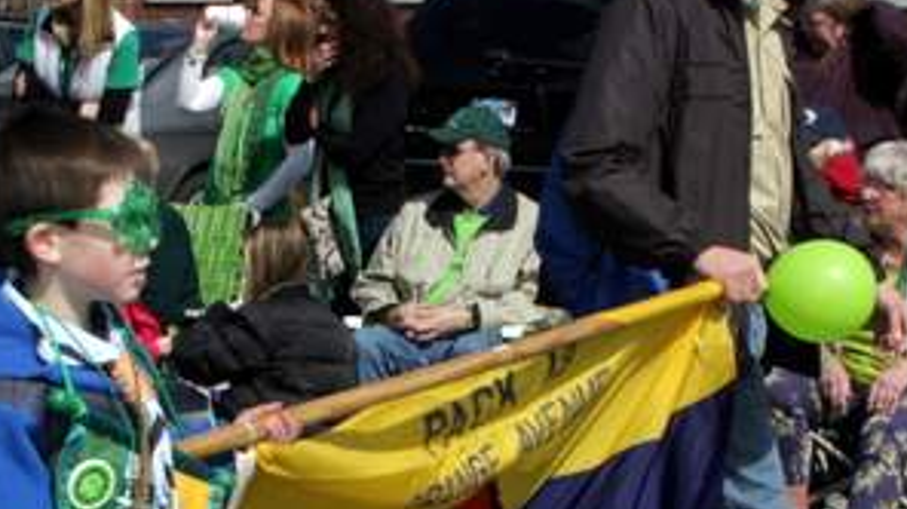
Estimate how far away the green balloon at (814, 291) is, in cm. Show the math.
Edges: (763, 291), (879, 291)
True span ≈ 24.5 cm
Span in pixels = 879 - 763 = 116 px
Focal length ≈ 2880 px
Distance = focal length · true span / span in pixels = 2880 · 24.5 / 116 = 608.3 cm
